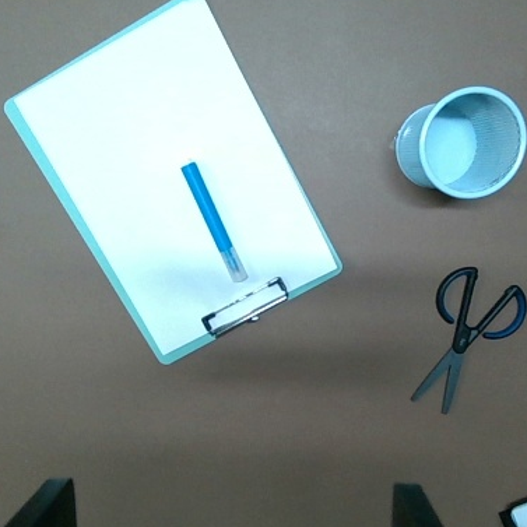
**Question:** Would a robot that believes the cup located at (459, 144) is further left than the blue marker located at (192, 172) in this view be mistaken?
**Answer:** yes

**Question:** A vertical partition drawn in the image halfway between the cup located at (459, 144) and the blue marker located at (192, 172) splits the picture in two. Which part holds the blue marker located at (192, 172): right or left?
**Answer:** left

